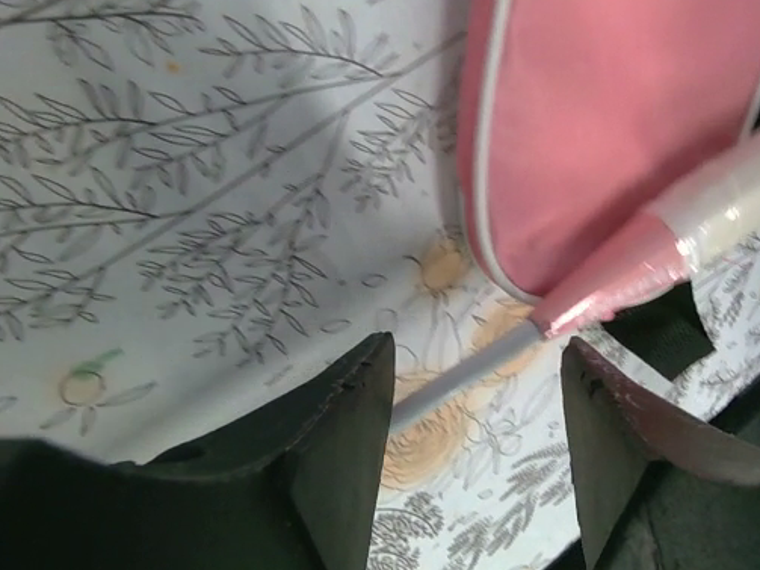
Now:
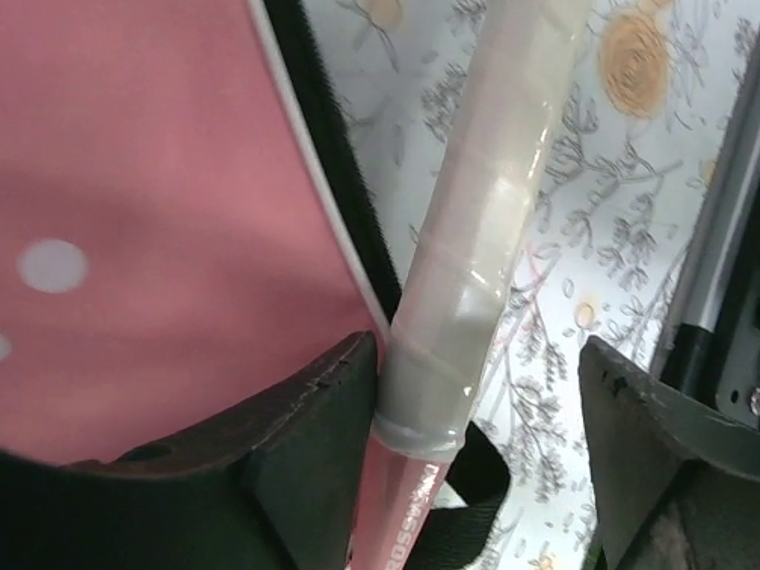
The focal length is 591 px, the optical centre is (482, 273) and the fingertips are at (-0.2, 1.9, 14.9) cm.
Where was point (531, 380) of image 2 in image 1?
[719, 306]
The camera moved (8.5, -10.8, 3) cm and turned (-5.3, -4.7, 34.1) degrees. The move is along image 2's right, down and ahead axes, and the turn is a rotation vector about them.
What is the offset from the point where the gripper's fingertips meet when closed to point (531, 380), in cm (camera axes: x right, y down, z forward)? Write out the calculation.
Same point in image 1: (719, 306)
Lens distortion: small
Corrected for the turn = (719, 306) rotated by (5.3, 4.7, -34.1) degrees = (738, 95)
Parallax in y = 95 - 380 = -285 px
Pixels from centre = 95 - 273 = -178 px
Depth = (focal length × move down - pixels from centre × move ahead) / parallax = (591 × (-10.8) - (-178) × 3) / (-285) = (-6382.8 - (-534)) / (-285) = -5848.8 / (-285) = 20.5 cm
Right of the camera = (x - centre x) × depth / focal length = (531 - 482) × 20.5 / 591 = 1.7 cm
Down from the camera = (y - centre y) × depth / focal length = (380 - 273) × 20.5 / 591 = 3.7 cm
From the fingertips = (right, down, depth) - fingertips = (1.7, 3.7, 20.5) - (-0.2, 1.9, 14.9) = (1.9, 1.8, 5.6) cm
Would the fingertips close on that exact spot? no
